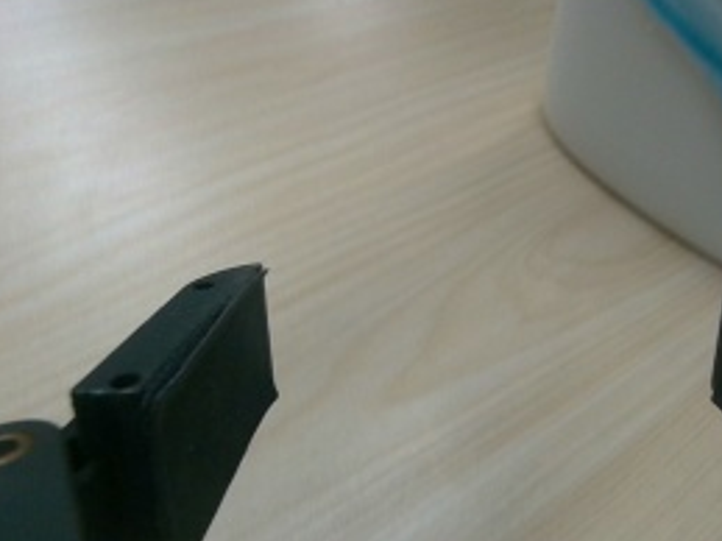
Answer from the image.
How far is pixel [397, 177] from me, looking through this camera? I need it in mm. 259 millimetres
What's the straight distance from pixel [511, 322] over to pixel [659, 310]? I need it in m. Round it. 0.06 metres
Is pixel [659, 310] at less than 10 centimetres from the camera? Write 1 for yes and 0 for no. 0
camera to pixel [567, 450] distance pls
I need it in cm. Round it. 18 centimetres
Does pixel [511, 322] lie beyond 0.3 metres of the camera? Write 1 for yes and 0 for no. 0
